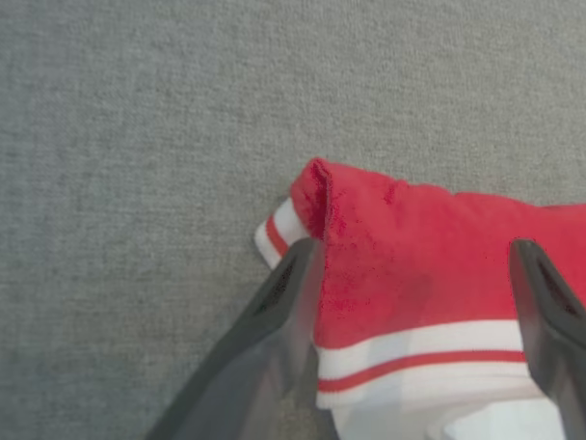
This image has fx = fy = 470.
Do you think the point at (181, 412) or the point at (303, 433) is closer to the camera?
It looks like the point at (181, 412) is nearer.
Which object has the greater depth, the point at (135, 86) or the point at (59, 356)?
The point at (135, 86) is further.
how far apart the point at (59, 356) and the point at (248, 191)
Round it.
Looks like 7 centimeters.
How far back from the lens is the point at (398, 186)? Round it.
13 centimeters or so.
